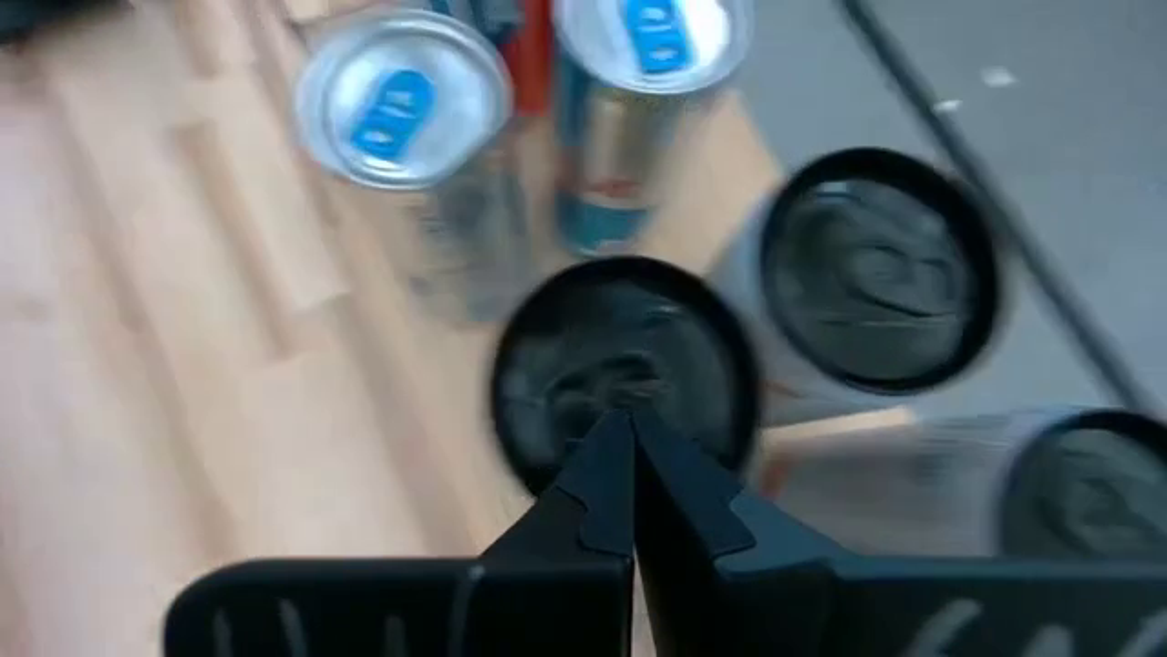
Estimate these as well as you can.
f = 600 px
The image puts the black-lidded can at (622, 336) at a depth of 12.0 cm.
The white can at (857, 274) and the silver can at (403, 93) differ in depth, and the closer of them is the white can.
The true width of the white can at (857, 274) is 5.7 cm.
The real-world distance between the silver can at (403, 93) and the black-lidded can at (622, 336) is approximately 8.6 cm.
